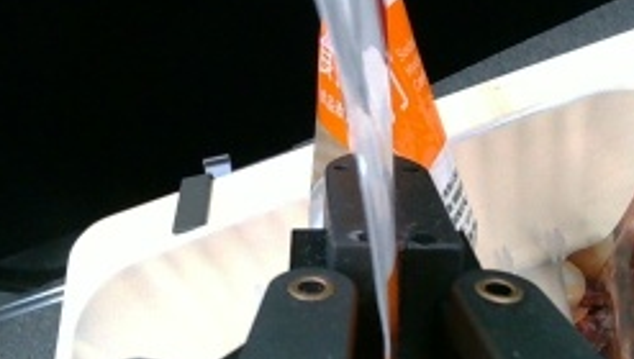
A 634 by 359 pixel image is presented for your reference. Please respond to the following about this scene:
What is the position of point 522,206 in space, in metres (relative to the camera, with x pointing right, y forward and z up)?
(0.090, 0.245, -0.012)

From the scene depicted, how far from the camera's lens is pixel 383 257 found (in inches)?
3.09

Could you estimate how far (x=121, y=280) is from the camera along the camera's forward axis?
0.697ft

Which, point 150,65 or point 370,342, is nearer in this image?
point 370,342

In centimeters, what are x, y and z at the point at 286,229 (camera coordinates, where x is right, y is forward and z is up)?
(-1.2, 21.8, -1.9)

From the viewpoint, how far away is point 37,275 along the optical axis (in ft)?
3.86

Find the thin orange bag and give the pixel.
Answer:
(376, 52)

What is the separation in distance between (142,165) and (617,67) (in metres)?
0.80

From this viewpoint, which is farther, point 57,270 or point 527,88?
point 57,270

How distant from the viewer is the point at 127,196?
1.02 meters

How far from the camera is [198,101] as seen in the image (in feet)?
2.94

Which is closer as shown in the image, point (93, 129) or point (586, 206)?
point (586, 206)

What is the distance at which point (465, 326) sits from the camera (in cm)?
6.8

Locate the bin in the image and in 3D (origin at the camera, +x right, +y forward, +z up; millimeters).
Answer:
[157,278], at (-62, 218, -38)

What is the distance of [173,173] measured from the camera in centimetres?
99.9

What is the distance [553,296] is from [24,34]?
2.513ft

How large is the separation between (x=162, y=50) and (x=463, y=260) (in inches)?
31.89

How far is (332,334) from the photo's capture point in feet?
0.21

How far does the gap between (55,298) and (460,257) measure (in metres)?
1.25
